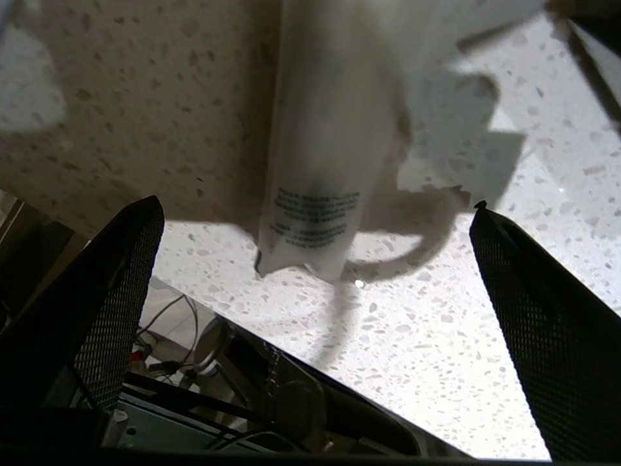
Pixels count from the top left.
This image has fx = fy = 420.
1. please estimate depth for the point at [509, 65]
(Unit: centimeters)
11.3
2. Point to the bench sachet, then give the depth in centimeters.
[321, 169], 11.4cm
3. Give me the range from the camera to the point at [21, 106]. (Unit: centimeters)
11.9
